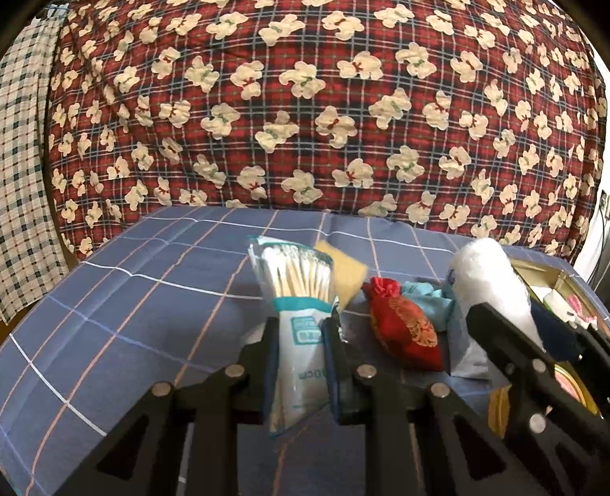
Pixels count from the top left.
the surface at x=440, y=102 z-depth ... 13 inches
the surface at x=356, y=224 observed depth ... 17 inches
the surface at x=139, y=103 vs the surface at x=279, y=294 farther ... The surface at x=139, y=103
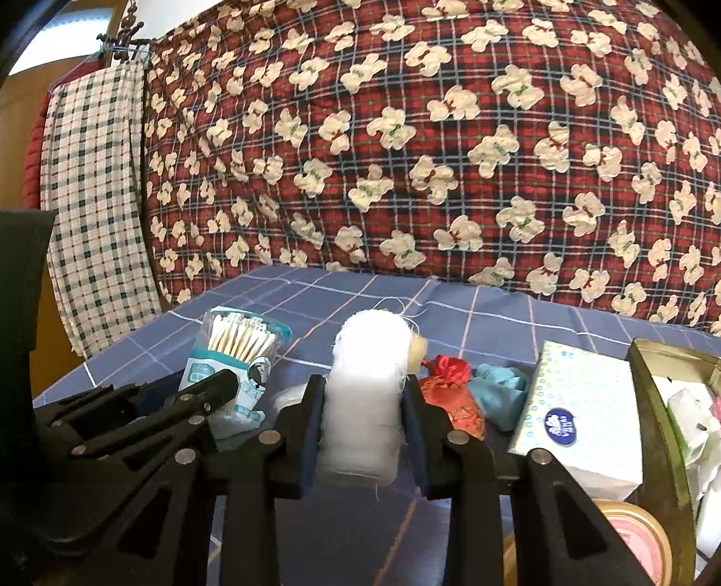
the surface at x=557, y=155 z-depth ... 12 inches
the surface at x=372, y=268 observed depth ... 21 inches
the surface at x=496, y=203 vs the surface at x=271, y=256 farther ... The surface at x=271, y=256
